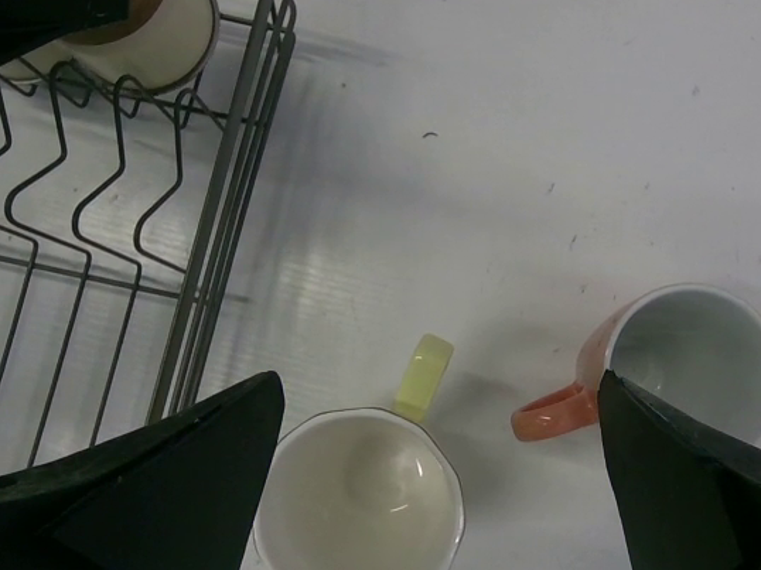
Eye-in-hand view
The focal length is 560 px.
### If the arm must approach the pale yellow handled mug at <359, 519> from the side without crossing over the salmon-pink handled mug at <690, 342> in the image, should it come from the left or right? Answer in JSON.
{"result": "left"}

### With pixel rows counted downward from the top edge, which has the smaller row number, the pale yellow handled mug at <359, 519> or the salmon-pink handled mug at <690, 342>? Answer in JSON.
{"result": "the salmon-pink handled mug"}

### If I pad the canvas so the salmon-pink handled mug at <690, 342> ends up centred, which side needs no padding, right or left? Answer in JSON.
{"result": "left"}

